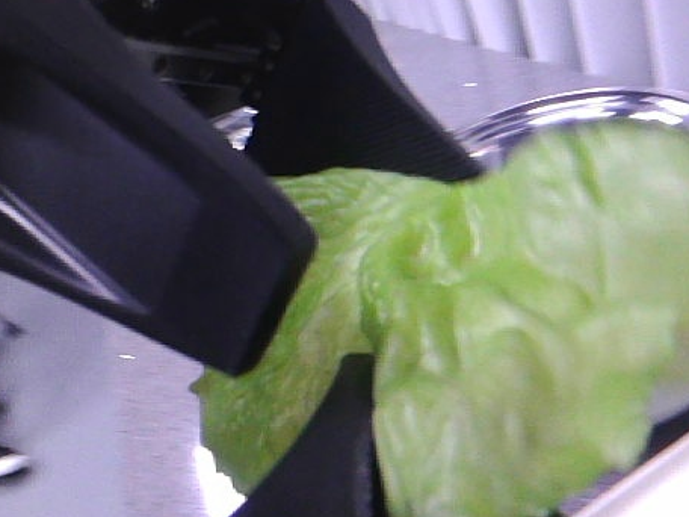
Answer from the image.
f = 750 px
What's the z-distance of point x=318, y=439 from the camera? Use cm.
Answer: 9.0 cm
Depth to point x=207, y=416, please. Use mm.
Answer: 140 mm
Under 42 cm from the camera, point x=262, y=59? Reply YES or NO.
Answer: YES
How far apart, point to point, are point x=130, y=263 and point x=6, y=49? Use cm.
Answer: 3.1 cm
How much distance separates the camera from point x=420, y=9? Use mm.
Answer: 1237 mm
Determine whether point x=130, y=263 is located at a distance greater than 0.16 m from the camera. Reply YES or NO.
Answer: NO
